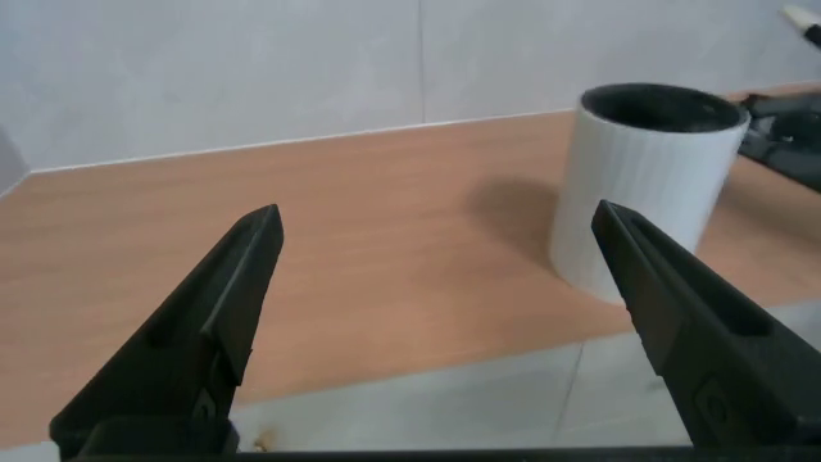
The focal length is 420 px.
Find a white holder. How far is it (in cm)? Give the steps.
Location: (642, 193)
Endpoints: (567, 160), (708, 217)
Span in pixels = sqrt((708 - 567)**2 + (217 - 160)**2) = 152 px
Real span ~ 14.5 cm
Distance from the camera = focal length * real span / span in pixels = 420 * 14.5 / 152 = 40.1 cm
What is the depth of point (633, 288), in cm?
10.7
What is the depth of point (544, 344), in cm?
42.3
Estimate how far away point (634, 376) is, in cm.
55.3
